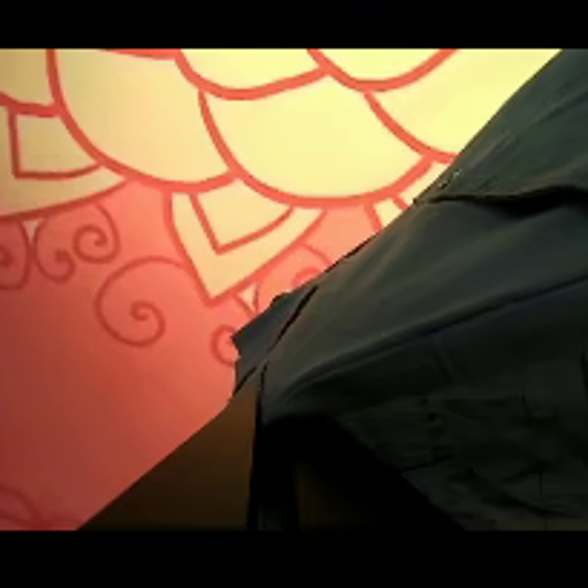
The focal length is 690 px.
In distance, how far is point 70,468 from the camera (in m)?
0.38

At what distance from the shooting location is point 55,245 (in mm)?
344

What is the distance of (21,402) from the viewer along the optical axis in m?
0.38

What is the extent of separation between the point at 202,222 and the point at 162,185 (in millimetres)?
26

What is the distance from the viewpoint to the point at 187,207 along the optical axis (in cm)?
32.3

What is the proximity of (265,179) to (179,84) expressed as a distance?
57 mm

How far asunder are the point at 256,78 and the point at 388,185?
0.241 ft

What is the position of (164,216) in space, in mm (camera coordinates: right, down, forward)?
(-61, -37, 327)

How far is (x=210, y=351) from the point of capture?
1.120 ft

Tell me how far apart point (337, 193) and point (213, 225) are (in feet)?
0.20

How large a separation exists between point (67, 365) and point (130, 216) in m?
0.09

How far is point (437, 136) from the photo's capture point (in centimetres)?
29.1

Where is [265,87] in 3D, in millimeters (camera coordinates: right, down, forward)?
(-12, -90, 300)

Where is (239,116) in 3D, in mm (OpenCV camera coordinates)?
(-24, -79, 306)

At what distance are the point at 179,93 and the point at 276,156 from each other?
0.05m

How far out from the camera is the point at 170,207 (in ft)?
1.07

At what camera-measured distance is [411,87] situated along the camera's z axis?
288mm

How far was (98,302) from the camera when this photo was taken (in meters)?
0.35
